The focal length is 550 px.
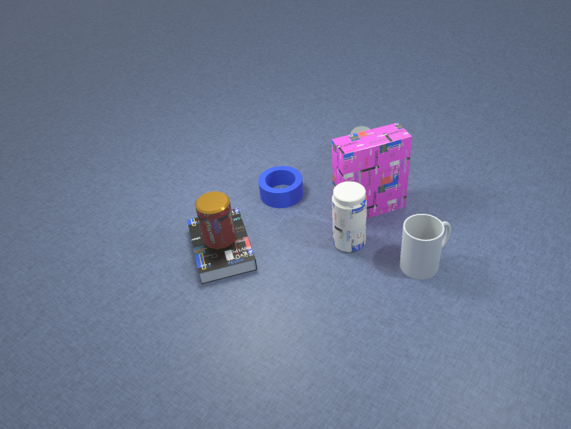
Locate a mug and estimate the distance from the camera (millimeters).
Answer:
(422, 252), 1089 millimeters

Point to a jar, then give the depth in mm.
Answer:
[349, 216], 1140 mm

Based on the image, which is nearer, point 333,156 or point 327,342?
point 327,342

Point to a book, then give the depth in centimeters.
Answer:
(223, 257), 118.5 centimeters

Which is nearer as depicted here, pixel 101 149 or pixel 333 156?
pixel 333 156

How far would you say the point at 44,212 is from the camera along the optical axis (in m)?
1.405

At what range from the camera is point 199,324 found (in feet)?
3.593

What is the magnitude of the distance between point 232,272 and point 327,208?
0.300 metres

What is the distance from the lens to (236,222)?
126.8 cm

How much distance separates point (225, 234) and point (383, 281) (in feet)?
1.152

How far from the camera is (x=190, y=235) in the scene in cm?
124.7

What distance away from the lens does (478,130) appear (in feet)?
5.047

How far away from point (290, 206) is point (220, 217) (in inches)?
9.90

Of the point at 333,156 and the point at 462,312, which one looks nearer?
the point at 462,312

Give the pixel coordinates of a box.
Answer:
[375, 165]

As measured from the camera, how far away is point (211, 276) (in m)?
1.174

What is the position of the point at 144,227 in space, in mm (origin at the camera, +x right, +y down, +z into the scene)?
(-343, 30, 1333)

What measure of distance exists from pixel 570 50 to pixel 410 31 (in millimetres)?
556

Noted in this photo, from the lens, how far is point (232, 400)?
96.3 centimetres

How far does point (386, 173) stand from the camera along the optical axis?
4.026 feet

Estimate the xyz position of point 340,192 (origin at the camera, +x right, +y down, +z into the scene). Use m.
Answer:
(0.115, -0.045, 1.140)
